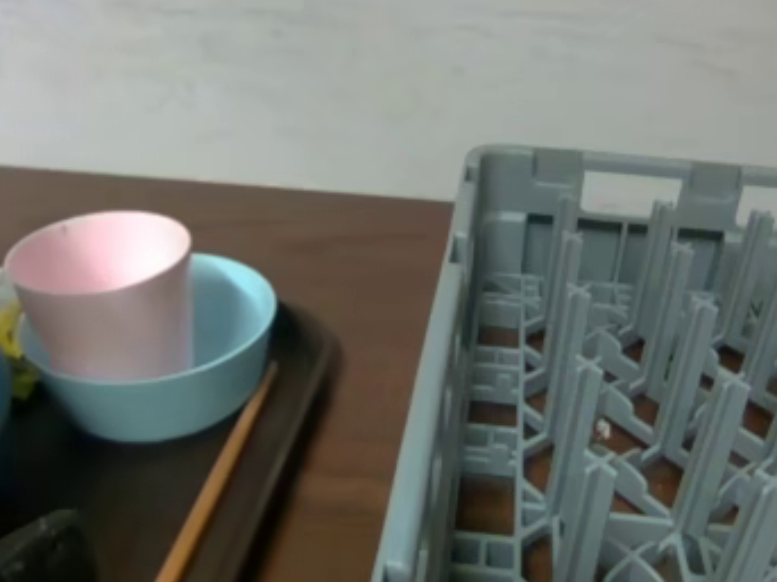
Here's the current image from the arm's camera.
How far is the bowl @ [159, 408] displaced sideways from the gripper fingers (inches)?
5.0 left
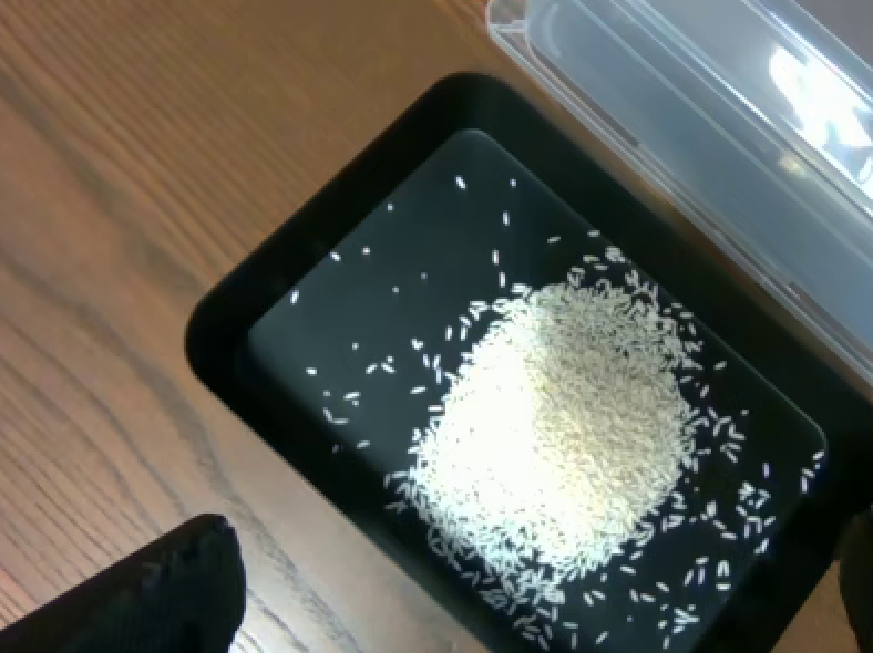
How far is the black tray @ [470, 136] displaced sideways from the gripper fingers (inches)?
1.4 left
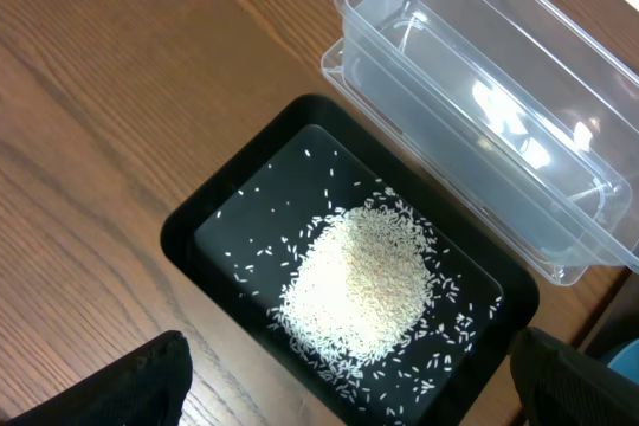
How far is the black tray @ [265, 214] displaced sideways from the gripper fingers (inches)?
2.9 left
